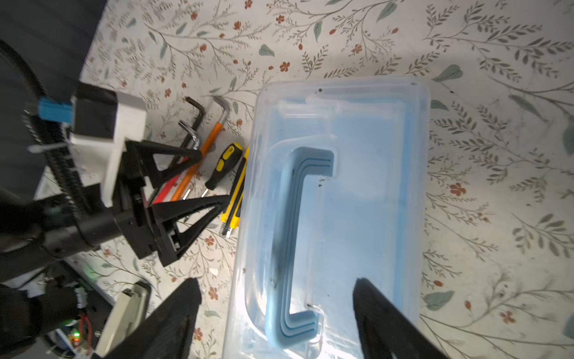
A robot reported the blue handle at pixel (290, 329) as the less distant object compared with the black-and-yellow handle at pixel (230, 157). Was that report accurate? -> yes
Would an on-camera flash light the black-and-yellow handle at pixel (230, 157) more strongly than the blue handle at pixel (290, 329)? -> no
